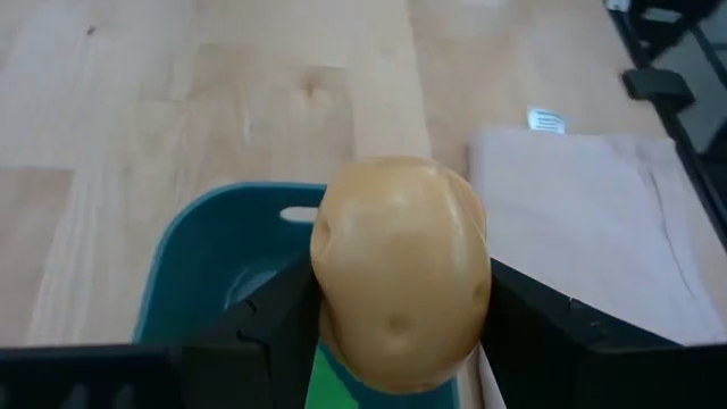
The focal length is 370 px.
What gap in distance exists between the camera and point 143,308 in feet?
0.339

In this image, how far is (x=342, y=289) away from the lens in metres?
0.080

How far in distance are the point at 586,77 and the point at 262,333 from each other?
0.307 m

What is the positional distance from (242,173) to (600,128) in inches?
9.43

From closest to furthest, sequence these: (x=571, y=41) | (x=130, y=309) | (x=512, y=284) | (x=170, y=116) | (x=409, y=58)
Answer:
(x=512, y=284)
(x=130, y=309)
(x=170, y=116)
(x=409, y=58)
(x=571, y=41)

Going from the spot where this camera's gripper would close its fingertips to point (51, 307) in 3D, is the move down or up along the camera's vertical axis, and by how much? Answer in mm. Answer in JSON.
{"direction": "down", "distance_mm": 23}

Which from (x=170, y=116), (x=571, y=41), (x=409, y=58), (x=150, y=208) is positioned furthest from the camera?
(x=571, y=41)

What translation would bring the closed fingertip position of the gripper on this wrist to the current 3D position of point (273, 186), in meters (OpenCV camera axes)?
(-0.043, -0.027, 0.021)

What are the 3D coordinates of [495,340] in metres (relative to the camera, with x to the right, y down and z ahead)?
(0.031, 0.032, 0.088)

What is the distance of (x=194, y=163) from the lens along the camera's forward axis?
19.3cm

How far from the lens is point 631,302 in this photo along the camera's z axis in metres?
0.185

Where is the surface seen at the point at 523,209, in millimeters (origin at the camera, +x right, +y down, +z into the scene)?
(85, 1, 200)

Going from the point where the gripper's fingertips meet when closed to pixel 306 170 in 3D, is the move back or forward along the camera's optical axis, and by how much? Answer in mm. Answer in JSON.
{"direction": "forward", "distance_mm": 92}

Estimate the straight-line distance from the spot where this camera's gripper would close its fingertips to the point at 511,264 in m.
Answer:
0.100

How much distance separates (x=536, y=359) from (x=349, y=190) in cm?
5.2

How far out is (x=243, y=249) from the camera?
15.1 cm

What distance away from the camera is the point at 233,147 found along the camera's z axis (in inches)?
7.89

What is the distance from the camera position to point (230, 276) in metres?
0.153

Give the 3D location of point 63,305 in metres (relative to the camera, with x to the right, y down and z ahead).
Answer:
(-0.129, 0.041, 0.155)

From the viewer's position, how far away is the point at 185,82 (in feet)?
0.698

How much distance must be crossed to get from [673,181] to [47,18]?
1.276ft

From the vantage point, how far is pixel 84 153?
0.606 ft

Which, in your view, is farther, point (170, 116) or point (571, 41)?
point (571, 41)

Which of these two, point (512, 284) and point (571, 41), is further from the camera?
point (571, 41)

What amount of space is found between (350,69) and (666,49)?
275 millimetres

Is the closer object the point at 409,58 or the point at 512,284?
the point at 512,284

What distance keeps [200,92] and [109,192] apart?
0.244 ft
